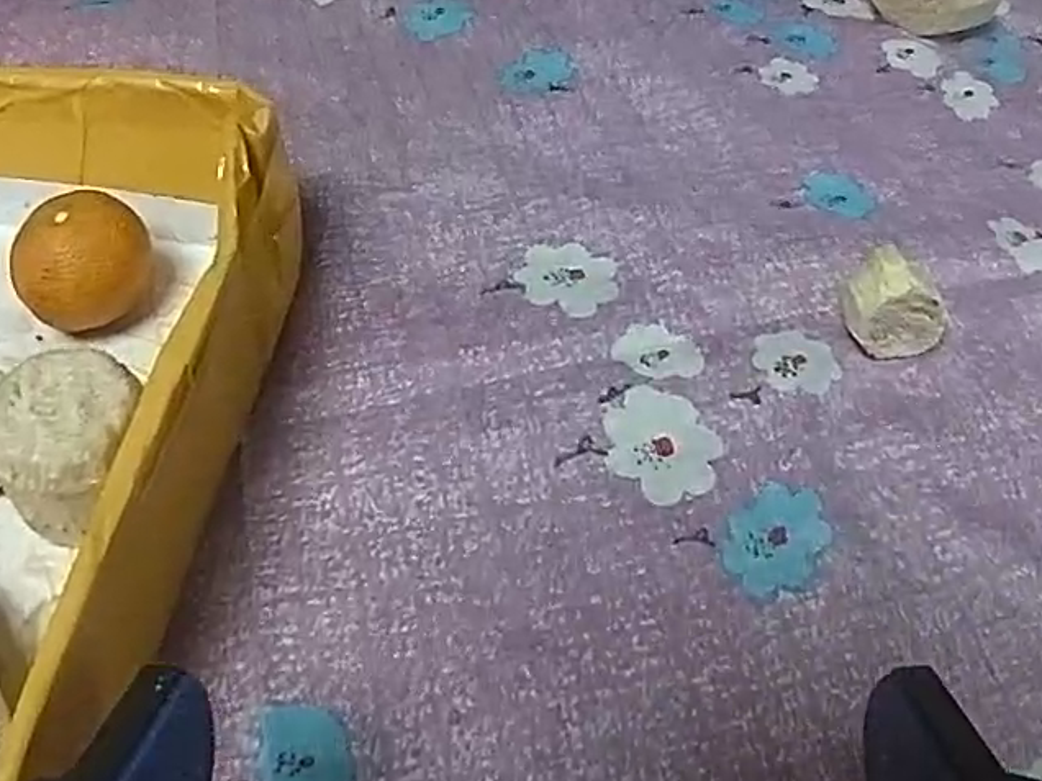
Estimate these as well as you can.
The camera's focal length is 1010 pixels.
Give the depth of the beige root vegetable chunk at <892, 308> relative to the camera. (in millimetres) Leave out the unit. 194
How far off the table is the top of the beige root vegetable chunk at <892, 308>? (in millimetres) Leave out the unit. 18
